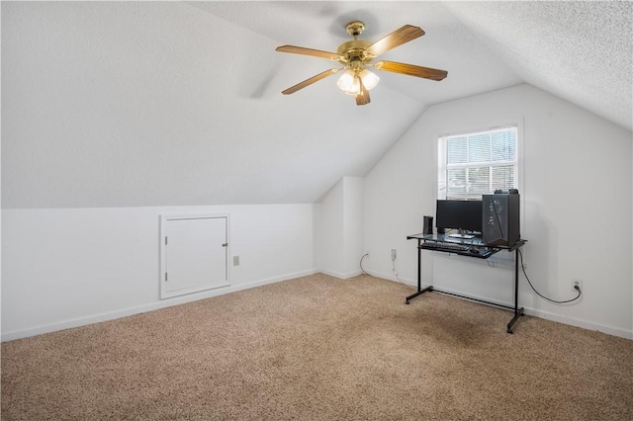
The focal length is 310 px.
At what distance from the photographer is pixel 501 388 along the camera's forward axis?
1.94 metres

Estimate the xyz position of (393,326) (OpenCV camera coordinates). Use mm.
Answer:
(707, 1072, 2857)

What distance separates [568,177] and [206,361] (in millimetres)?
3530

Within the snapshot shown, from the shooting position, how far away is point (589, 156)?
2801 millimetres

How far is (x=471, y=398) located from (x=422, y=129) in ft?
10.1

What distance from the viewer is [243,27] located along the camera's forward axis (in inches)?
84.4

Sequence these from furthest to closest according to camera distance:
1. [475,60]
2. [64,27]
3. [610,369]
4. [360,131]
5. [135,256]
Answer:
1. [360,131]
2. [135,256]
3. [475,60]
4. [610,369]
5. [64,27]

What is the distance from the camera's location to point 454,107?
368cm

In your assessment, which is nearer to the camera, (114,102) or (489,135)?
(114,102)

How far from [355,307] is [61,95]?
10.0 feet

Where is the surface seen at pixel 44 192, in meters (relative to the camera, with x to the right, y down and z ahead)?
(-2.25, -0.15, 2.56)

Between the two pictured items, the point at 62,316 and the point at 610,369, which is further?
the point at 62,316

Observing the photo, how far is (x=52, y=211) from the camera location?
8.89ft

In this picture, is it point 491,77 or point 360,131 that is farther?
point 360,131

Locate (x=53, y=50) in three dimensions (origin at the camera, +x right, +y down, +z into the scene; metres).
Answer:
(-1.57, -0.96, 1.85)

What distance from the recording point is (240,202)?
12.8 feet

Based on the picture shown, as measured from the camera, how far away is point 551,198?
3.01m

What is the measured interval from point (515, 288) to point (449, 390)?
1.54m

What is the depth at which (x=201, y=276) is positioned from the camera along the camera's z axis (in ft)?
11.8

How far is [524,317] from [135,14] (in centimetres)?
403

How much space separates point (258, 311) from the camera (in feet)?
10.6

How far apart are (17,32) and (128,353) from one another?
218 centimetres

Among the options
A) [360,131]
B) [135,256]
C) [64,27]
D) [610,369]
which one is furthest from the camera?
[360,131]
